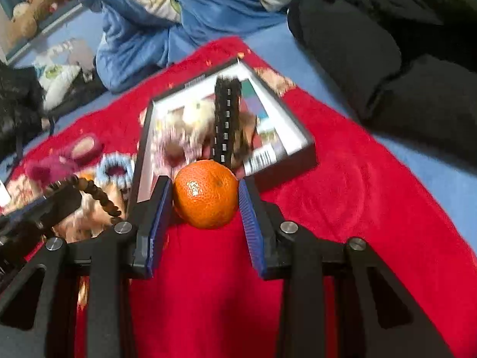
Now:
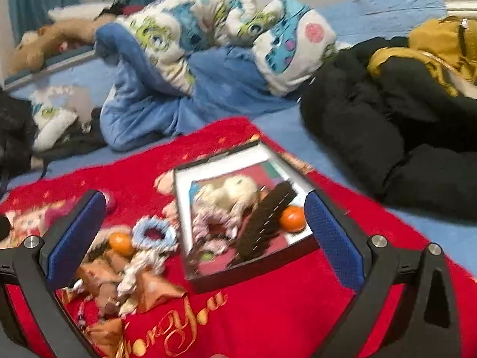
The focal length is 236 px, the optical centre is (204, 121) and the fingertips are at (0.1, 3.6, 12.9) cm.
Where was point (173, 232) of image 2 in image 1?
[133, 167]
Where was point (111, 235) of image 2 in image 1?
[80, 178]
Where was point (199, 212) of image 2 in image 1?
[153, 143]
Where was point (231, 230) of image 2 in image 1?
[188, 159]
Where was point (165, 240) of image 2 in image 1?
[127, 175]
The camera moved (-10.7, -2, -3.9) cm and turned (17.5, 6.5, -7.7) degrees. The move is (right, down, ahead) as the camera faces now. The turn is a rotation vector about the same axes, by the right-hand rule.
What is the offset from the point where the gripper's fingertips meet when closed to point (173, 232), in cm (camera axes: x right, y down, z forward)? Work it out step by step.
Same point in image 1: (133, 167)
Lens distortion: large, but it has little effect on this depth
Without the rotation = (133, 167) rotated by (-17.5, -6.5, 7.7) degrees = (81, 239)
Disparity in x = 81 - 173 = -92 px
Pixels from centre = 81 - 204 = -123 px
Depth = (focal length × move right - pixels from centre × move ahead) / disparity = (236 × (-10.7) - (-123) × (-3.9)) / (-92) = (-2525.2 - 479.7) / (-92) = -3004.9 / (-92) = 32.7 cm
Right of the camera ≈ -4.6 cm
Down from the camera ≈ 16.7 cm
Offset = (right, down, depth) - fingertips = (-4.6, 16.7, 32.7) - (0.1, 3.6, 12.9) = (-4.7, 13.1, 19.8) cm
Between the fingers? no
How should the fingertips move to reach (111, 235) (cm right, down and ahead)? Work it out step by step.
Same point in image 1: (80, 178)
Lens distortion: too large to triangulate
Estimated depth ≈ 29.8 cm
Right of the camera ≈ -13.7 cm
Down from the camera ≈ 16.8 cm
Offset = (right, down, depth) - fingertips = (-13.7, 16.8, 29.8) - (0.1, 3.6, 12.9) = (-13.8, 13.2, 16.9) cm
Between the fingers? no
